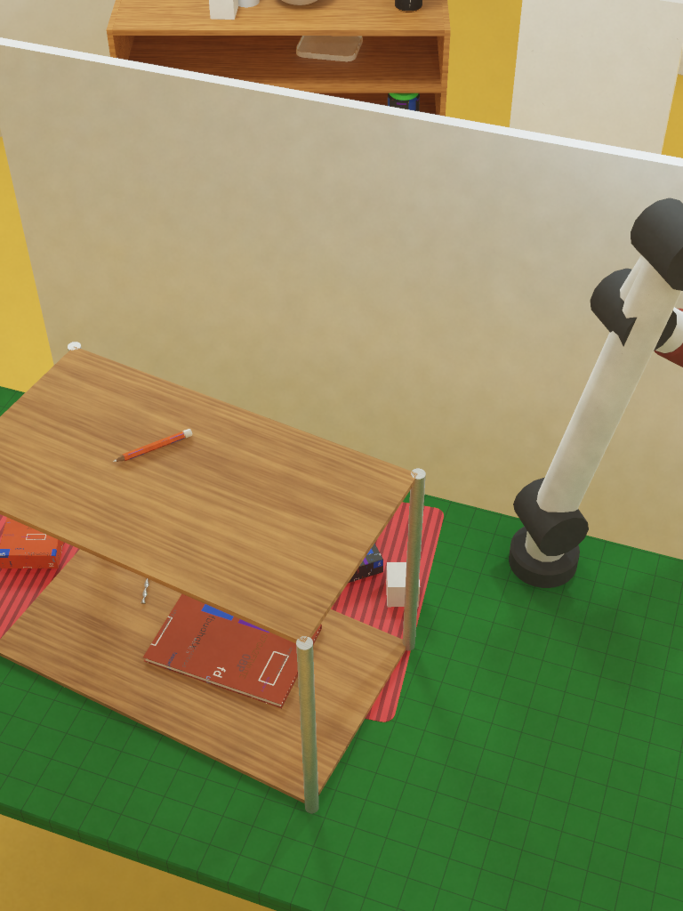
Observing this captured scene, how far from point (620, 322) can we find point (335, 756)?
60.7 cm

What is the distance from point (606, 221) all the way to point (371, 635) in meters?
0.671

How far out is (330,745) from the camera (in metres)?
1.478

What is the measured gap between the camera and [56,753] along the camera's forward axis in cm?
148.1

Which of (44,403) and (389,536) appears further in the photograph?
(389,536)

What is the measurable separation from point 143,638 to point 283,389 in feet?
2.358

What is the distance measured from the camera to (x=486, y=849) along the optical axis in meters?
1.393

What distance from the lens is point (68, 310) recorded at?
7.381ft

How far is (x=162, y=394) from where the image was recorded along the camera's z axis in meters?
1.454

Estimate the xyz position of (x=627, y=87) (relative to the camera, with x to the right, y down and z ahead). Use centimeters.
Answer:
(65.3, -84.0, 282.0)

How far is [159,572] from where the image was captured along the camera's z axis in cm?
126.5

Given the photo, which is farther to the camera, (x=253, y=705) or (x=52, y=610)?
(x=52, y=610)

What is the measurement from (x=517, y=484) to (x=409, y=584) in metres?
0.715

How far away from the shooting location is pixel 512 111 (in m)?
2.960

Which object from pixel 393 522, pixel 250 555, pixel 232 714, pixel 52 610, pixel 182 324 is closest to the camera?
pixel 250 555

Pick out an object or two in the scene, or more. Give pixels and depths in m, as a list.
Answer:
- pencil [155,446]: 1.384 m

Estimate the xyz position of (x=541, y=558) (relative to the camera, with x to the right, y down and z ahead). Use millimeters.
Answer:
(265, 136, 1638)

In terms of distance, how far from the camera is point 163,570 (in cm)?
126.7
